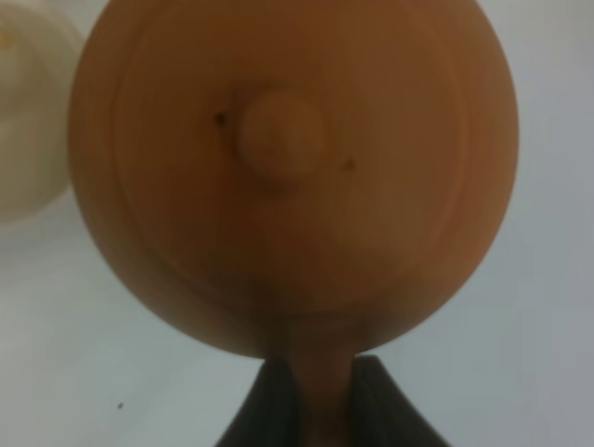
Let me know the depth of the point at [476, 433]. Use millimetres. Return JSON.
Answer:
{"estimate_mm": 449}
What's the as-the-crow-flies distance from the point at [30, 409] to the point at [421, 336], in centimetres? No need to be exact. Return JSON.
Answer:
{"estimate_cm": 29}
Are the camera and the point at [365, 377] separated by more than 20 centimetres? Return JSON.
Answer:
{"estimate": false}
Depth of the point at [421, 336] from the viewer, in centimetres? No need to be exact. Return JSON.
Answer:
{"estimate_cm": 45}
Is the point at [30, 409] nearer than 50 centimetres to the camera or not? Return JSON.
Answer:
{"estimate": true}
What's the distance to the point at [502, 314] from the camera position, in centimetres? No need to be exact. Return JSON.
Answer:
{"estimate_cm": 43}
